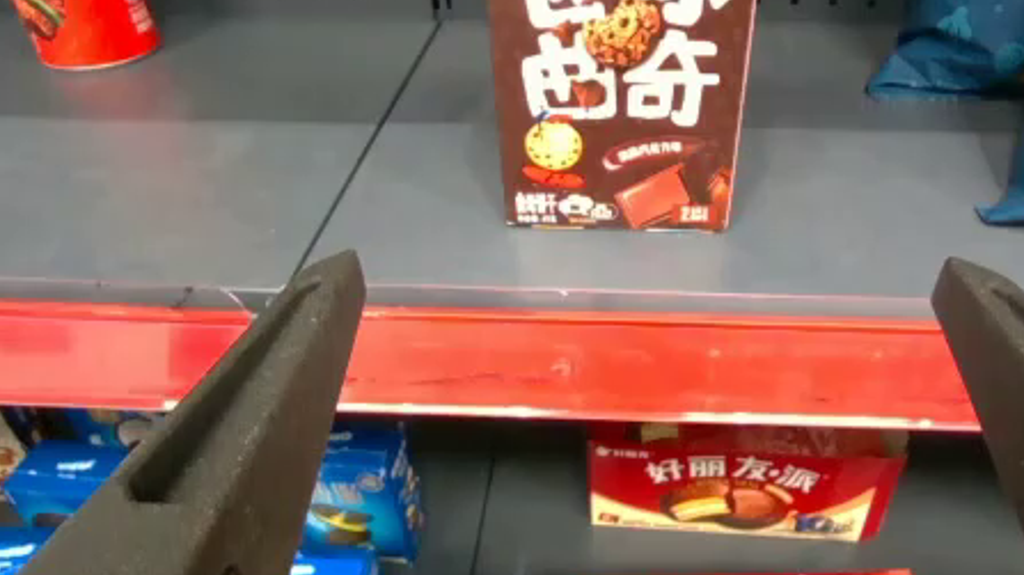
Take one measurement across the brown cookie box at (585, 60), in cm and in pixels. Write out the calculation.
Actual size ~ 8.8 cm
Opposite edges: (493, 60), (745, 60)
Size in pixels = 745 - 493 = 252 px
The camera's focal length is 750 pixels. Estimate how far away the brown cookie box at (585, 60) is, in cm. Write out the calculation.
Depth = focal length * actual size / size in pixels = 750 * 8.8 / 252 = 26.2 cm
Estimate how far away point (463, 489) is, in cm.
68.4
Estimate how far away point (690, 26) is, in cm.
25.6
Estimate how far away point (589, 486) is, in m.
0.637
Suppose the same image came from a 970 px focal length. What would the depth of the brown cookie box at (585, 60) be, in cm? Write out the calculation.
Depth = focal length * actual size / size in pixels = 970 * 8.8 / 252 = 33.9 cm
